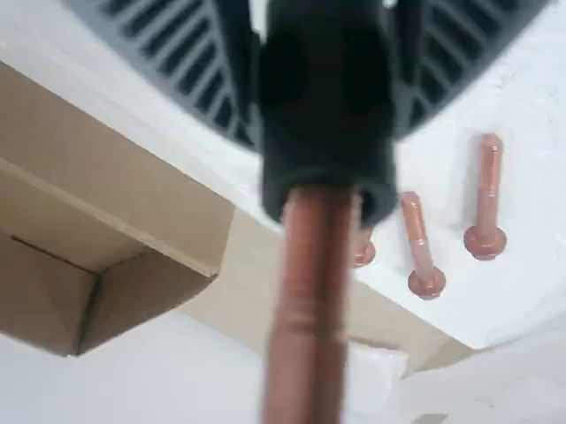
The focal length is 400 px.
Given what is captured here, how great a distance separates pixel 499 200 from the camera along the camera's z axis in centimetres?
19.9

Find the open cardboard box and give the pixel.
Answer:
(88, 230)

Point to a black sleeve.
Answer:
[326, 114]
